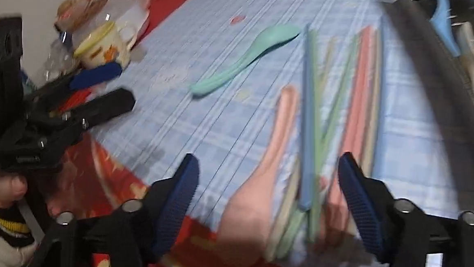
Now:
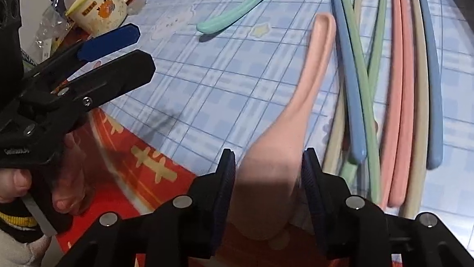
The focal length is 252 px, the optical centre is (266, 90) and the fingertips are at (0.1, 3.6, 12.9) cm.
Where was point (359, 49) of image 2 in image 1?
[318, 117]
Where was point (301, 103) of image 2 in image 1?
[270, 162]
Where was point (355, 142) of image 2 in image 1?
[304, 193]
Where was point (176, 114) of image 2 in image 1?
[170, 161]
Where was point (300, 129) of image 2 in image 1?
[269, 183]
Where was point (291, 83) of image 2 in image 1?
[262, 143]
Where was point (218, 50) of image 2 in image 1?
[207, 109]
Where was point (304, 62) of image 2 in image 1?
[273, 127]
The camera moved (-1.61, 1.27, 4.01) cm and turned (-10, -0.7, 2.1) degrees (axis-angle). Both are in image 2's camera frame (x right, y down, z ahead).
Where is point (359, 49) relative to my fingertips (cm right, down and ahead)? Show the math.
Same point in image 1: (318, 117)
Lens distortion: too large to triangulate
Depth by eye ≈ 14.8 cm
Right of the camera ≈ 5.8 cm
Down from the camera ≈ -2.6 cm
Offset = (right, down, depth) - fingertips = (5.8, -2.6, 14.8) - (0.1, 3.6, 12.9) = (5.7, -6.2, 1.9) cm
Would the fingertips close on that exact spot? no
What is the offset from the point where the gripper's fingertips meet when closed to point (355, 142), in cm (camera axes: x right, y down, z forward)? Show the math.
Same point in image 1: (304, 193)
Lens distortion: small
Without the rotation = (304, 193) rotated by (10, 0.7, -2.1) degrees = (308, 143)
Shift in x = 308 - 355 = -47 px
Pixels from centre = 308 - 266 = 42 px
Depth = (focal length * move right - pixels from centre * move ahead) / shift = (252 * (-1.61) - 42 * 4.01) / (-47) = (-405.72 - 168.42) / (-47) = -574.14 / (-47) = 12.2 cm
Right of the camera ≈ 4.6 cm
Down from the camera ≈ 2.7 cm
Offset = (right, down, depth) - fingertips = (4.6, 2.7, 12.2) - (0.1, 3.6, 12.9) = (4.5, -0.9, -0.7) cm
Would the fingertips close on that exact spot? maybe
